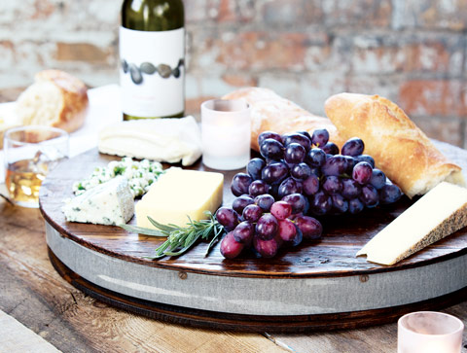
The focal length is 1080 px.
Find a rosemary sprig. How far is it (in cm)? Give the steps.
Position in the image: (181, 235)
Endpoints: (119, 226), (224, 230)
Size in the image = √((224 - 119)² + (230 - 226)²) = 105 px
Real size ≈ 10.2 cm
Distance from the camera = focal length · real size / size in the image = 1080 · 10.2 / 105 = 104.9 cm
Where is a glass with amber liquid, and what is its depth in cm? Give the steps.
Position in the image: (31, 160)
Endpoints: (14, 201), (46, 126)
Size in the image = √((46 - 14)² + (201 - 126)²) = 82 px
Real size ≈ 10.0 cm
Distance from the camera = focal length · real size / size in the image = 1080 · 10.0 / 82 = 131.7 cm
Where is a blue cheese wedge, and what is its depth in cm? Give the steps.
Position in the image: (102, 204)
Endpoints: (64, 213), (132, 196)
Size in the image = √((132 - 64)² + (213 - 196)²) = 70 px
Real size ≈ 7.1 cm
Distance from the camera = focal length · real size / size in the image = 1080 · 7.1 / 70 = 109.5 cm
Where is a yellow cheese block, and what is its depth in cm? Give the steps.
Position in the image: (180, 197)
Endpoints: (136, 213), (223, 182)
Size in the image = √((223 - 136)² + (213 - 182)²) = 92 px
Real size ≈ 9.5 cm
Distance from the camera = focal length · real size / size in the image = 1080 · 9.5 / 92 = 111.5 cm
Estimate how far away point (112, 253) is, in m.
1.035
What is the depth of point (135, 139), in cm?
132.9
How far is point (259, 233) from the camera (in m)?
1.014
